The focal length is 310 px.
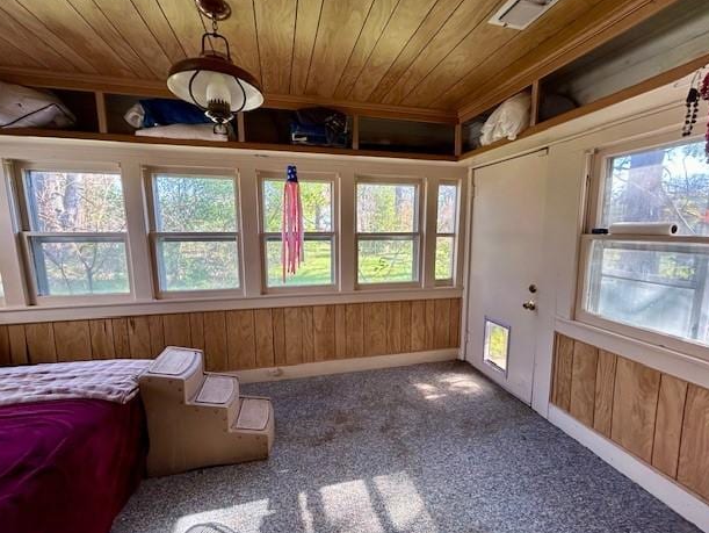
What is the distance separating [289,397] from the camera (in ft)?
8.61

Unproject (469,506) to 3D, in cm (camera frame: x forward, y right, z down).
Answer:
(158, 58, 122)

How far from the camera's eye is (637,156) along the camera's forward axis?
5.82 ft

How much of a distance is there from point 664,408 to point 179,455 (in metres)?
2.65

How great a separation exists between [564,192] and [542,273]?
23.3 inches

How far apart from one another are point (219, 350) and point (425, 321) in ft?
6.66

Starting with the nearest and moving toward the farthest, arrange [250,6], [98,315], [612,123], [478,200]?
[250,6] < [612,123] < [98,315] < [478,200]

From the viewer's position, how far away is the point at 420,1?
4.81ft

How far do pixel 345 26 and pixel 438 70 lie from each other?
790 millimetres

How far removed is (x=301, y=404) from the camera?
8.25 ft

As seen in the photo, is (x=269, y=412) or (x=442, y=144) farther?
(x=442, y=144)

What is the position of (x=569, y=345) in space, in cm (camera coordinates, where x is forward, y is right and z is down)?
(215, 148, 54)

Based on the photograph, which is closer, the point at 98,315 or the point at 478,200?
the point at 98,315

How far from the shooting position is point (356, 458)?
1.92 metres

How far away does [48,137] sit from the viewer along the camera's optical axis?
2.21m

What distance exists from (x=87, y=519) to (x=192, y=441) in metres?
0.57

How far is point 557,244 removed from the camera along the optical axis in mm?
2202

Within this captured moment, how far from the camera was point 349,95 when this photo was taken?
2.57 metres

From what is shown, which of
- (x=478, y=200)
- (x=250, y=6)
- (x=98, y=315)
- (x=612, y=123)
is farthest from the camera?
(x=478, y=200)

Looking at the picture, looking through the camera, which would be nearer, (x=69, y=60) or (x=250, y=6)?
(x=250, y=6)

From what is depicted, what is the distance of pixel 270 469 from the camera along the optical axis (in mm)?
1823

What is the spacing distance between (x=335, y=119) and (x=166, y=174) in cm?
148

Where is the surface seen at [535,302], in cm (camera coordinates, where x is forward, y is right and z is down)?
(241, 139, 28)
